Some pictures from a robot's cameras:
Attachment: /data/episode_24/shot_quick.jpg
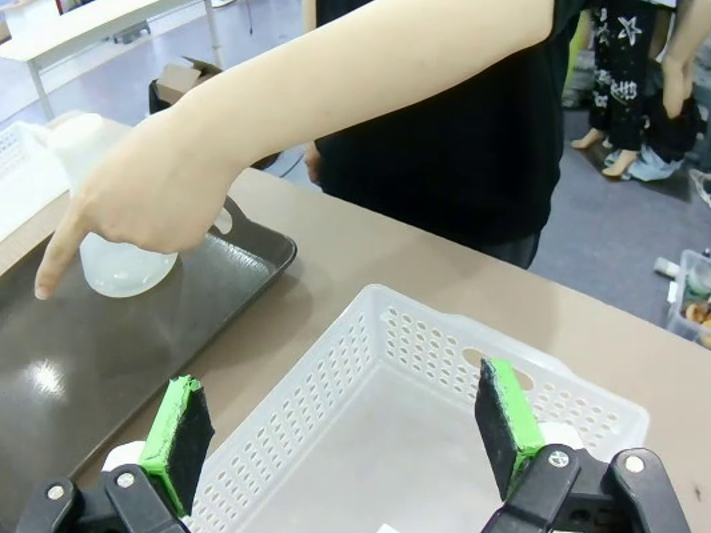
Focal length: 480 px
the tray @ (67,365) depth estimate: 391 mm
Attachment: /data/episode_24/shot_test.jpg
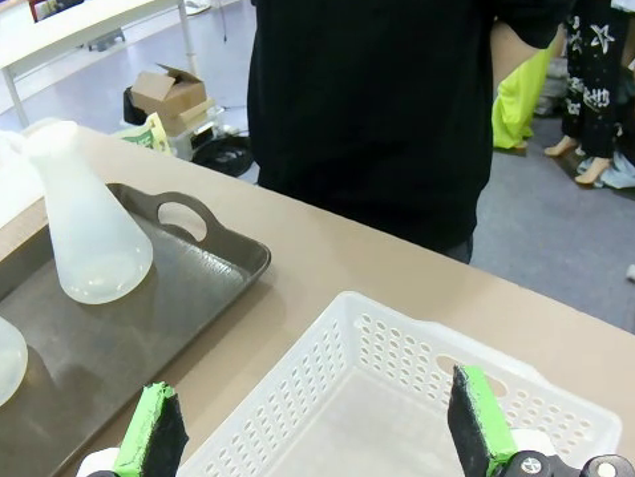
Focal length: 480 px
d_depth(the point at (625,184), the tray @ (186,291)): 1386 mm
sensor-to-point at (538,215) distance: 1796 mm
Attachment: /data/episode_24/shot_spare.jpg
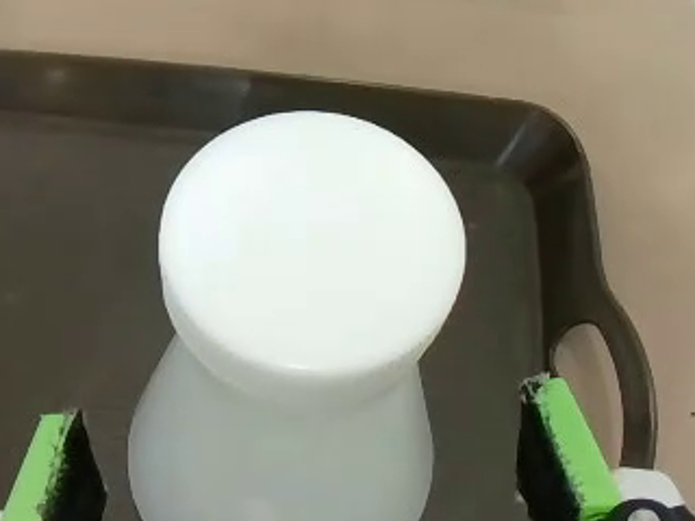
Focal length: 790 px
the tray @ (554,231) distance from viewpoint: 339 mm
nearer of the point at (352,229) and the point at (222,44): the point at (352,229)
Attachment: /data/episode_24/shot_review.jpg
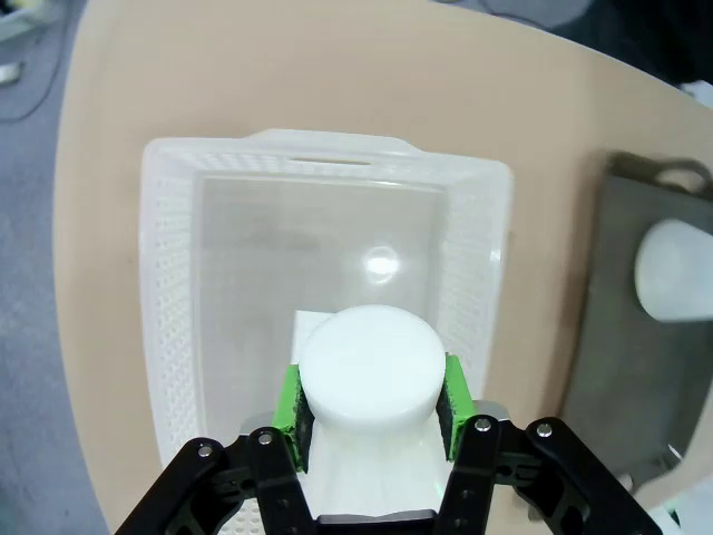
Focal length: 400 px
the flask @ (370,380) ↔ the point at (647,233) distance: 364 mm
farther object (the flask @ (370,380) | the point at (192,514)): the flask @ (370,380)
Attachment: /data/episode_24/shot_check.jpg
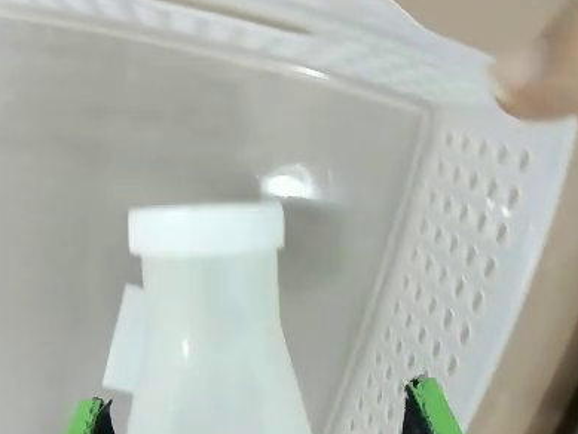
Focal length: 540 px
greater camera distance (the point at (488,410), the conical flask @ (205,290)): the point at (488,410)
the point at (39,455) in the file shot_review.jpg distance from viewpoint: 1025 mm
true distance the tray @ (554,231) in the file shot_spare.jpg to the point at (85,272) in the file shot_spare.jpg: 201 mm
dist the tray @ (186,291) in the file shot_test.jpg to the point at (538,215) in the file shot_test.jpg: 1688 mm
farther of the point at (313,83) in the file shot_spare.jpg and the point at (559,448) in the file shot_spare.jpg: the point at (313,83) in the file shot_spare.jpg
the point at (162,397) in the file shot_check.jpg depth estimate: 167 mm
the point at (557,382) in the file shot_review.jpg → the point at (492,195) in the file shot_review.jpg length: 221 mm
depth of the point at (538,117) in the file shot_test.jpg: 2393 mm
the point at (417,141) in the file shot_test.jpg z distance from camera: 529 mm
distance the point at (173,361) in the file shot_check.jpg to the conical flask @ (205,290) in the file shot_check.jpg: 28 mm
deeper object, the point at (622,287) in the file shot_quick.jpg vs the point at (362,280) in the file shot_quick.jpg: the point at (622,287) in the file shot_quick.jpg
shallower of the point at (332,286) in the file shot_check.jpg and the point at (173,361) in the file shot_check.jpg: the point at (173,361) in the file shot_check.jpg
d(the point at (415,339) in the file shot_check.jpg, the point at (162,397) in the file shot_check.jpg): 98 mm
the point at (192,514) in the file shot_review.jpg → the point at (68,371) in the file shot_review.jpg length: 285 mm
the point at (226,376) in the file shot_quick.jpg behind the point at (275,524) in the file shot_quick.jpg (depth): 91 mm
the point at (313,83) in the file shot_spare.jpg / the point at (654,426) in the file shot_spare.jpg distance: 200 mm
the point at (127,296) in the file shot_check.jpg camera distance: 210 mm
